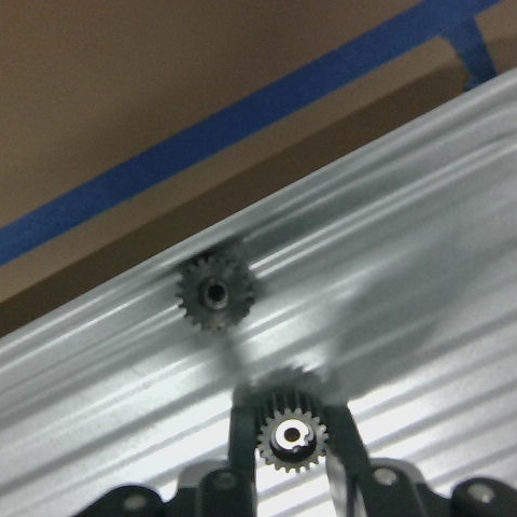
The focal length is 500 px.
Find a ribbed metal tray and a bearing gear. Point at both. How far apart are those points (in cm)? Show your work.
Ribbed metal tray: at (421, 269), depth ~ 15.1 cm
Bearing gear: at (215, 290), depth ~ 14.7 cm
Offset across the image ~ 6.2 cm
Depth offset = 15.1 - 14.7 = 0.4 cm
Straight-line distance = sqrt(offset across the image**2 + depth offset**2) = sqrt(6.2**2 + 0.4**2) = 6.2 cm
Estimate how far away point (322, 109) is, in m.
0.14
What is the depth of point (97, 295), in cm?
15.0
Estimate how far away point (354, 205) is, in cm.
14.7
